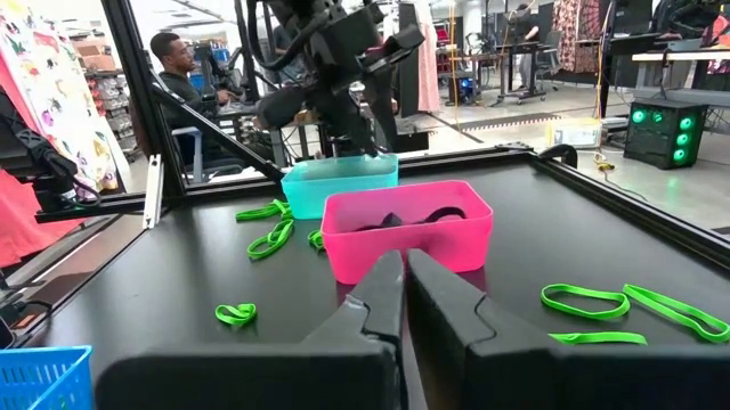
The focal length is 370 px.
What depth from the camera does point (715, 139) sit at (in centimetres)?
295.7

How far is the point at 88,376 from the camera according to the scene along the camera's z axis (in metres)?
0.277

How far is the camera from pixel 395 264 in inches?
3.59

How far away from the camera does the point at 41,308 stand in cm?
45.5

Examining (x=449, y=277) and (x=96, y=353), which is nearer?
(x=449, y=277)

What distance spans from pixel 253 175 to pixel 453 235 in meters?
0.558

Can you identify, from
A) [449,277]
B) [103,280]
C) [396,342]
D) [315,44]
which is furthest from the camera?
[103,280]

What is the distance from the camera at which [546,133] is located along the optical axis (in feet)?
9.546

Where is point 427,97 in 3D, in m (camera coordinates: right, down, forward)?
(0.588, -0.985, 3.364)

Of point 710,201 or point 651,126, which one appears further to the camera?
point 651,126

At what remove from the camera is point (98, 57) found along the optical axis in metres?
3.205

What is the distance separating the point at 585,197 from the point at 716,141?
134.06 inches

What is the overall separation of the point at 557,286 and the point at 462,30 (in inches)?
160.77

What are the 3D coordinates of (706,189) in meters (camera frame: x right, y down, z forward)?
(2.027, -0.093, 2.157)

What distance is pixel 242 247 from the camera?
556 mm

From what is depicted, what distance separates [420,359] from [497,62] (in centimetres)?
458.4

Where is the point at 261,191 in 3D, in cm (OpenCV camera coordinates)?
(-21.6, -2.9, 79.3)

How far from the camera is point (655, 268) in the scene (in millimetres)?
392

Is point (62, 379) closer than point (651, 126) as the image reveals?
Yes

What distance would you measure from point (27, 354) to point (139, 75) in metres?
0.565

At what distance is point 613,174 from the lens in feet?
8.271

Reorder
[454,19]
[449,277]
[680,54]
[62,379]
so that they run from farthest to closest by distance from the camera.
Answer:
[454,19] > [680,54] > [62,379] > [449,277]

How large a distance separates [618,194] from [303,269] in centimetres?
46.8
